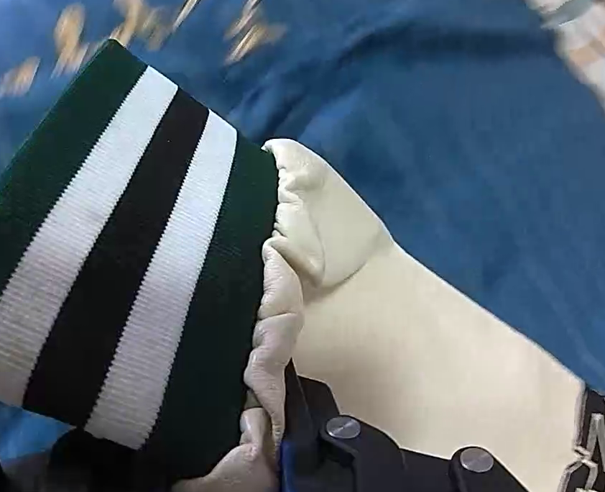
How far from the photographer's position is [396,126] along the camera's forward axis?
0.277 metres

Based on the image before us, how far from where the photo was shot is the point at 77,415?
63 millimetres

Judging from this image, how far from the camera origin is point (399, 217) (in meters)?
0.258

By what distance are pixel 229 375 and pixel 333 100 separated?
22.3 centimetres

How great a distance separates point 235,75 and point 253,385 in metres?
0.229

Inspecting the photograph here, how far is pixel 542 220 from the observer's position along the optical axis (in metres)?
0.298

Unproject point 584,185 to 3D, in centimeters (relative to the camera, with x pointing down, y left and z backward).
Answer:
(-4.9, -25.9, -33.3)

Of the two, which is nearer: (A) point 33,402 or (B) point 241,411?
(A) point 33,402

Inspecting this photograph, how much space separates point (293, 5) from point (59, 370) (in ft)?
0.994

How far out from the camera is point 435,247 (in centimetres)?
26.0

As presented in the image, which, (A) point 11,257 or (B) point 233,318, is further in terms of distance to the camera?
(B) point 233,318

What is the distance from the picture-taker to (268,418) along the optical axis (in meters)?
0.088

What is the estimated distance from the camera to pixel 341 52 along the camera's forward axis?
0.927 feet

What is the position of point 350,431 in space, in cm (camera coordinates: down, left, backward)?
(3.8, -1.1, -8.3)

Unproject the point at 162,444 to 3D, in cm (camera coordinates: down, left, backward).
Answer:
(3.7, 2.4, -7.1)

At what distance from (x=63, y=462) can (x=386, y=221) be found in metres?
0.218

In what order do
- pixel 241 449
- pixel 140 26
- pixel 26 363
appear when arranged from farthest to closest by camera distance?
pixel 140 26 → pixel 241 449 → pixel 26 363

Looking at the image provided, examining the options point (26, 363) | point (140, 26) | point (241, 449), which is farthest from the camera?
point (140, 26)

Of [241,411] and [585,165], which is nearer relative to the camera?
[241,411]

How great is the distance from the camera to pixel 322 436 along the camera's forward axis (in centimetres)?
8.2

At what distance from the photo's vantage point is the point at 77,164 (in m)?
0.073

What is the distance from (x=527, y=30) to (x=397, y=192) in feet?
0.991

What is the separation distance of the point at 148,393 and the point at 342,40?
10.99 inches
